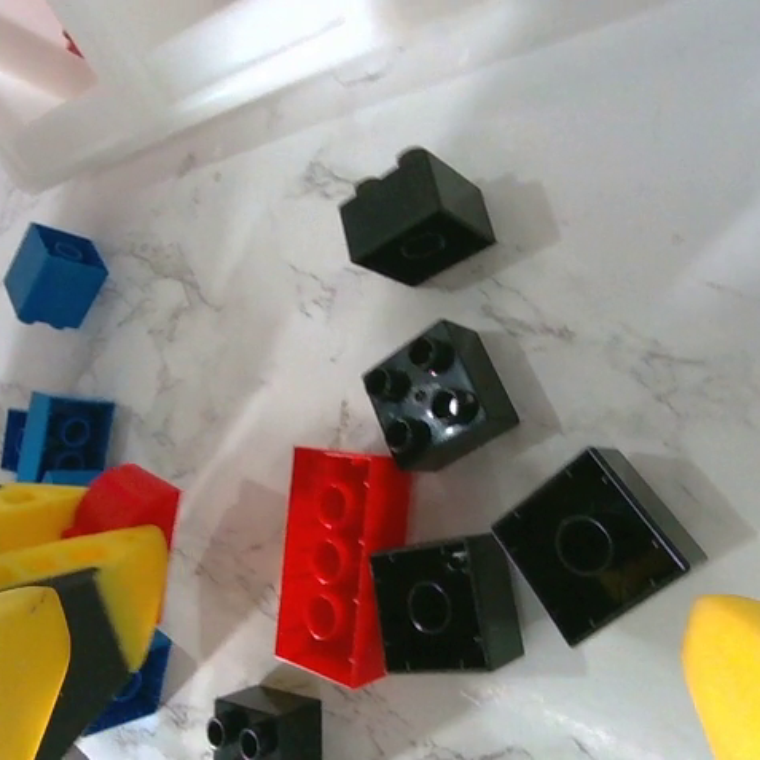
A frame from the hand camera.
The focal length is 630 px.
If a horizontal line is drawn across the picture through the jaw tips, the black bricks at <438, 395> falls above it.
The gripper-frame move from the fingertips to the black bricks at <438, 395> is 16mm to the right, 0mm up and 78mm forward.
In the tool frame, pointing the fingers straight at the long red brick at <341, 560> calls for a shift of 10mm to the left and 49mm down.
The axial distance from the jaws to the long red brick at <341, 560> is 71mm.
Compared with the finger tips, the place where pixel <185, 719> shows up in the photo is lower.
